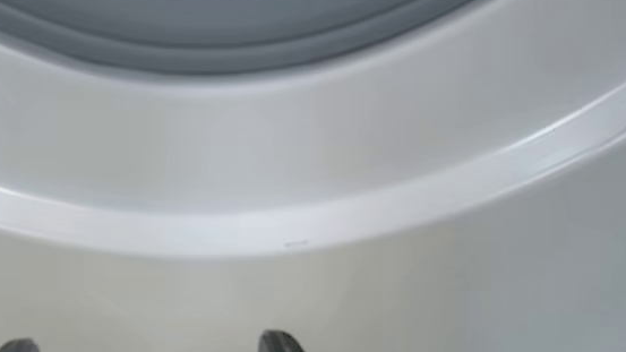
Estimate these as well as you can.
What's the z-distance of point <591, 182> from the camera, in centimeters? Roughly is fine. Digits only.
27
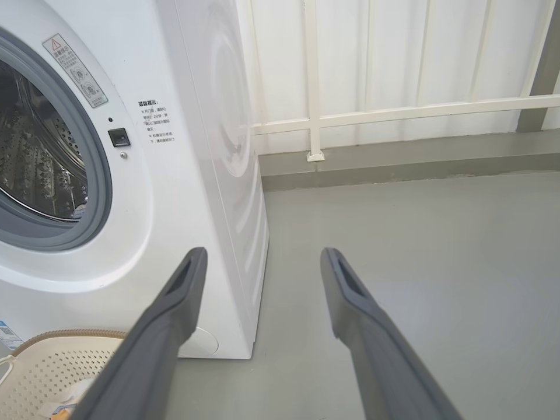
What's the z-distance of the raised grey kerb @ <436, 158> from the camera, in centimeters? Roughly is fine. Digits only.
105
